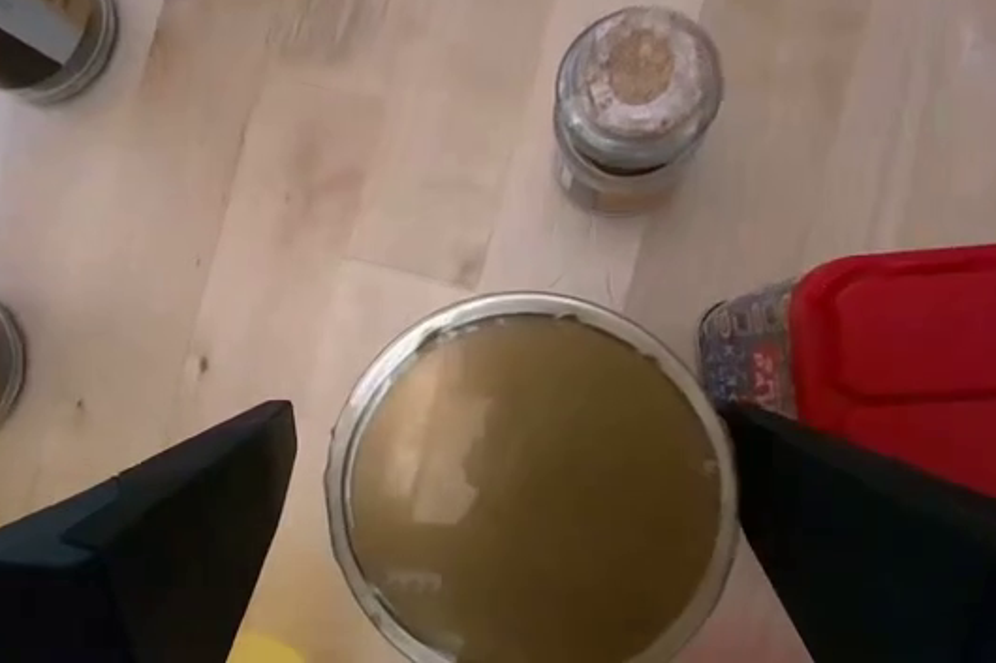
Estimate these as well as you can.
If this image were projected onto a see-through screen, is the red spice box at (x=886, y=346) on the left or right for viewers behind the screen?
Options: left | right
left

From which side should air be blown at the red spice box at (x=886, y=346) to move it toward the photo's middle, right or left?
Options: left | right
right

